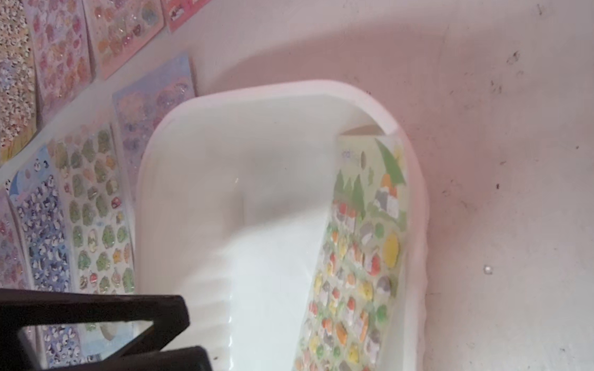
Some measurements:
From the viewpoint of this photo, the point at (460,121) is 0.18m away.
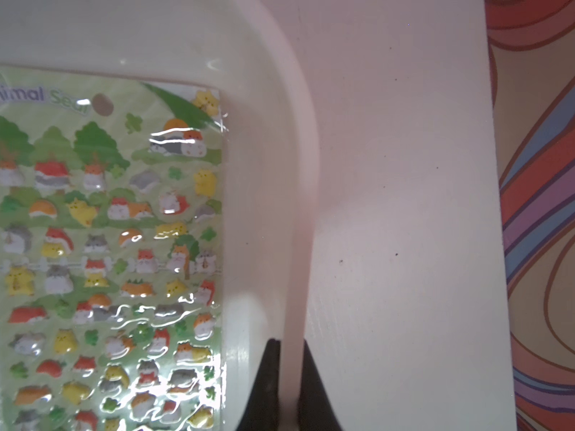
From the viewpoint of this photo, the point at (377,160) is 0.17m away.
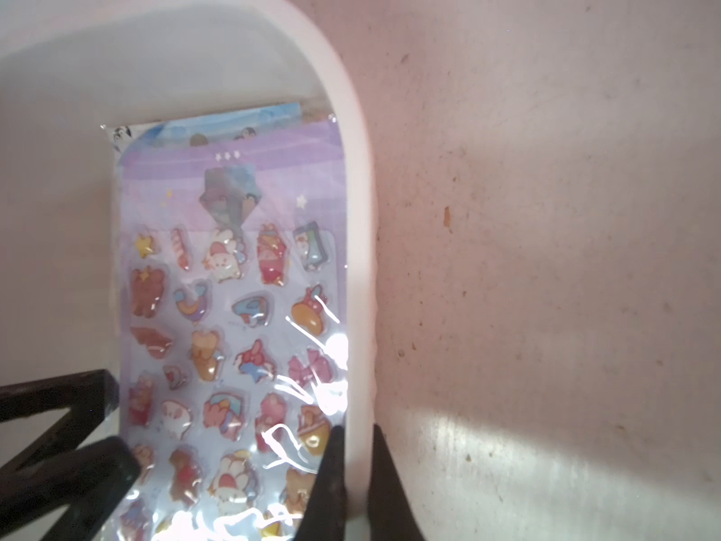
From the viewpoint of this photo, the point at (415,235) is 0.12m away.
